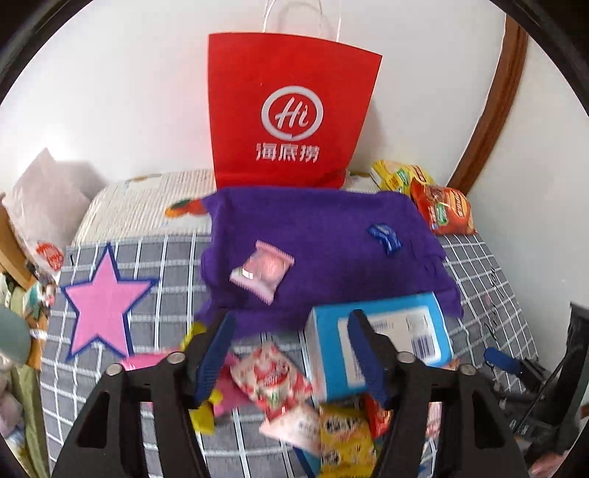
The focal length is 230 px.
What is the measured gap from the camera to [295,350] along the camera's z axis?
0.773 ft

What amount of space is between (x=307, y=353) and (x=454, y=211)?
1.333ft

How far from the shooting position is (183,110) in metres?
0.31

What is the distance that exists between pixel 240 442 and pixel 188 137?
47.9 cm

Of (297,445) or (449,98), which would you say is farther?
(449,98)

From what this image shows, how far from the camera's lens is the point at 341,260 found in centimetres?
31.5

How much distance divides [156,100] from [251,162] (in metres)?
0.23

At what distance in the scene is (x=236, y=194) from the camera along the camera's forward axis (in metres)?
0.33

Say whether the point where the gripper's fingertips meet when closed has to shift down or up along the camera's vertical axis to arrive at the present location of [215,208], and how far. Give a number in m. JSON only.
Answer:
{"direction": "up", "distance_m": 0.103}

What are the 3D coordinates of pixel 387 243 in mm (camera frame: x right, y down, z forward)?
(150, -19, 328)

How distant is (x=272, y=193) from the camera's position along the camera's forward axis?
34.0cm

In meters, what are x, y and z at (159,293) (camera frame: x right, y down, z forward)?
(-0.165, 0.048, 0.248)

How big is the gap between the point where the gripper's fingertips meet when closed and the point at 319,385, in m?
0.11

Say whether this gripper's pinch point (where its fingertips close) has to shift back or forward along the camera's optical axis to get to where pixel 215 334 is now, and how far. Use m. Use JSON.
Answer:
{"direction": "back", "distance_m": 0.042}

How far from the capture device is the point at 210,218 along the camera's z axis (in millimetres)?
338

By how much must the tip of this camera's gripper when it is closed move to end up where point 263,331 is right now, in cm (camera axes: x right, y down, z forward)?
(-3.0, 4.8, 10.5)

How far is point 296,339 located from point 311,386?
5.6cm

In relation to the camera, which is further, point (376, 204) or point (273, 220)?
point (376, 204)

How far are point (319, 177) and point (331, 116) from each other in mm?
112

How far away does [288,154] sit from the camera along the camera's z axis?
1.052 feet

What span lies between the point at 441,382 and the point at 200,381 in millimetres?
88

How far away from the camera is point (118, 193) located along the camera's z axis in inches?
13.69

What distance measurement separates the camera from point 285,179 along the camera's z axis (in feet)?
1.17

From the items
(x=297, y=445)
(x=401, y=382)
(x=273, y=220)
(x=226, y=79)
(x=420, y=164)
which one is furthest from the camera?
(x=420, y=164)

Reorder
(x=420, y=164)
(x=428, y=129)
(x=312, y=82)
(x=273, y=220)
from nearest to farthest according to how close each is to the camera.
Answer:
(x=312, y=82) → (x=273, y=220) → (x=428, y=129) → (x=420, y=164)

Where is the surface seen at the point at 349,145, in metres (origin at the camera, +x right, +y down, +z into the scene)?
(0.093, -0.174, 0.321)

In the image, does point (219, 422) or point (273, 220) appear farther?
point (273, 220)
